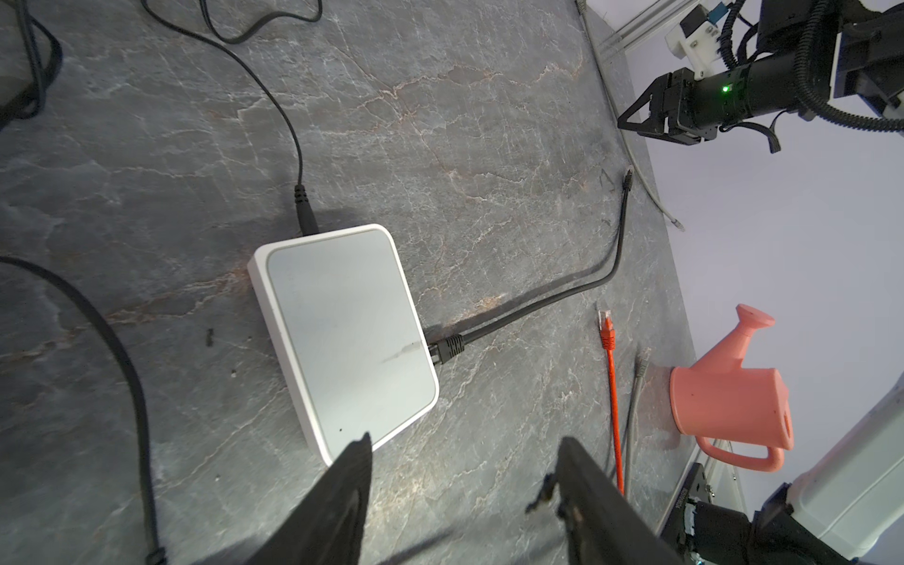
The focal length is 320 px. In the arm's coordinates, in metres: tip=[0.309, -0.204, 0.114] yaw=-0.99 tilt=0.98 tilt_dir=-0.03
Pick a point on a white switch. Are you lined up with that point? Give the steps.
White switch: pixel (343, 332)
Where the gripper would land, going straight down: (347, 430)
Error right in the picture ~ -0.006 m
Error up in the picture ~ 0.044 m
Picture right, in the arm's axes = (cos(yaw), sin(yaw)) = (cos(-0.99), sin(-0.99)) = (0.549, -0.836)
Picture up, in the arm's axes = (-sin(yaw), cos(yaw)) = (0.836, 0.549)
Move = error right * picture right + error up * picture up = -0.006 * (0.549, -0.836) + 0.044 * (0.836, 0.549) = (0.033, 0.029) m
Goal = tip + move = (0.309, -0.204) + (0.033, 0.029) = (0.342, -0.175) m
Distance to move = sqrt(0.033**2 + 0.029**2) = 0.044 m
Lined up (within 0.02 m)? 0.044 >= 0.02, so no
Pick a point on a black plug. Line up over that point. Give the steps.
Black plug: pixel (447, 349)
Where the gripper would land, going straight down: (347, 430)
Error right in the picture ~ 0.066 m
Error up in the picture ~ 0.039 m
Picture right, in the arm's axes = (cos(yaw), sin(yaw)) = (cos(-0.99), sin(-0.99)) = (0.549, -0.836)
Picture up, in the arm's axes = (-sin(yaw), cos(yaw)) = (0.836, 0.549)
Move = error right * picture right + error up * picture up = 0.066 * (0.549, -0.836) + 0.039 * (0.836, 0.549) = (0.069, -0.034) m
Goal = tip + move = (0.309, -0.204) + (0.069, -0.034) = (0.378, -0.238) m
Distance to move = sqrt(0.069**2 + (-0.034)**2) = 0.077 m
Lined up already (within 0.02 m)? 0.077 >= 0.02, so no
